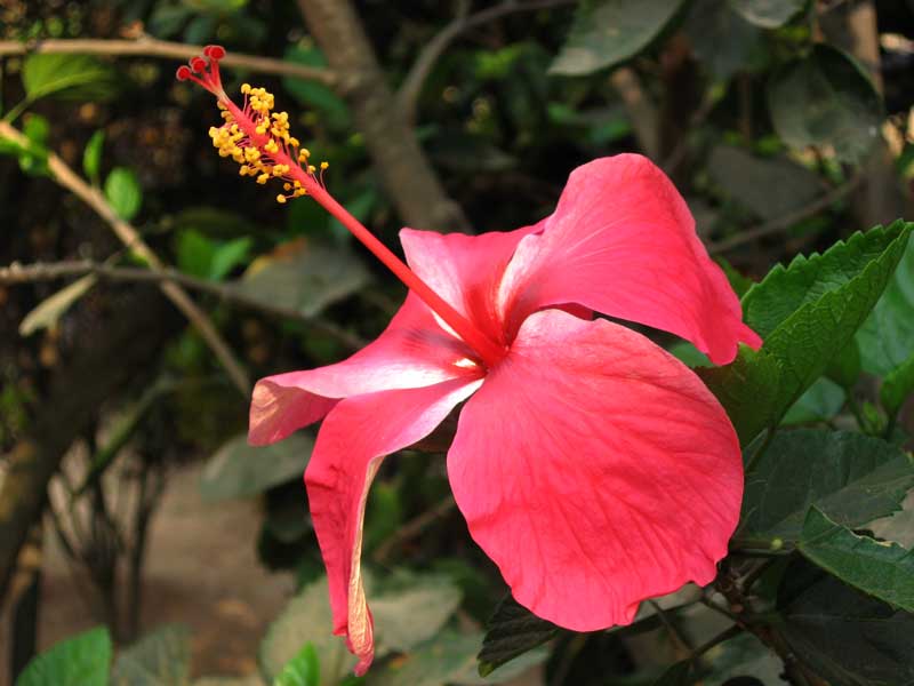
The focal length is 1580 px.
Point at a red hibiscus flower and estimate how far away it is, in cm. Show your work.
Position in the image: (530, 391)
Edges: (183, 76), (727, 537)
Size in pixels = √((727 - 183)² + (537 - 76)²) = 713 px
True size ≈ 12.3 cm
Distance from the camera = focal length × true size / size in pixels = 1580 × 12.3 / 713 = 27.3 cm
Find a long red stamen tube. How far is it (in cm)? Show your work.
Position in the image: (339, 210)
Edges: (191, 64), (497, 361)
Size in pixels = √((497 - 191)² + (361 - 64)²) = 426 px
True size ≈ 8.3 cm
Distance from the camera = focal length × true size / size in pixels = 1580 × 8.3 / 426 = 30.8 cm
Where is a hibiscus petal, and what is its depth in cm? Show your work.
Position in the image: (594, 472)
Edges: (532, 314), (644, 598)
Size in pixels = √((644 - 532)² + (598 - 314)²) = 305 px
True size ≈ 5.0 cm
Distance from the camera = focal length × true size / size in pixels = 1580 × 5.0 / 305 = 25.9 cm
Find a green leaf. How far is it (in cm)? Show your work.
Position in the image: (806, 320)
Edges: (728, 412), (895, 222)
Size in pixels = √((895 - 728)² + (412 - 222)²) = 253 px
True size ≈ 4.4 cm
Distance from the camera = focal length × true size / size in pixels = 1580 × 4.4 / 253 = 27.5 cm
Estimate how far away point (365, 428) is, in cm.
28.9
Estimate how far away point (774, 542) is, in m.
0.28
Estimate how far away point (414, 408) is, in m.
0.29
